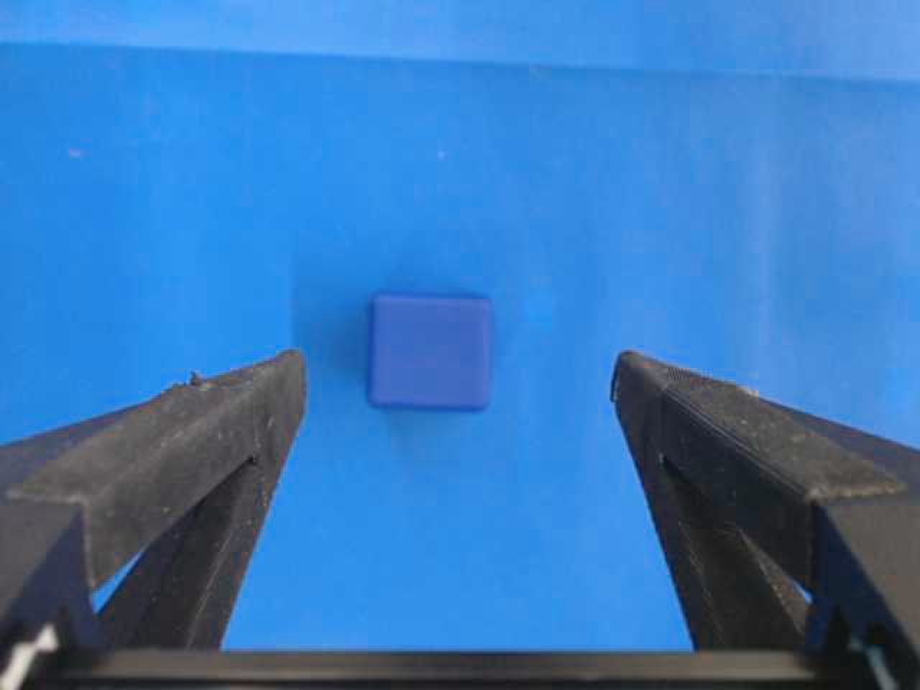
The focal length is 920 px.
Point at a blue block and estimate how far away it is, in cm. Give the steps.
Location: (429, 341)
Endpoints: (369, 350), (488, 354)
Apparent span = √((488 − 369)² + (354 − 350)²) = 119 px
Real span ≈ 3.9 cm
Distance from the camera = focal length × real span ÷ apparent span = 920 × 3.9 ÷ 119 = 30.2 cm
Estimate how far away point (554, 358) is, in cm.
33.9
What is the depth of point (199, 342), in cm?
33.3
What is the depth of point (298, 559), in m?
0.34
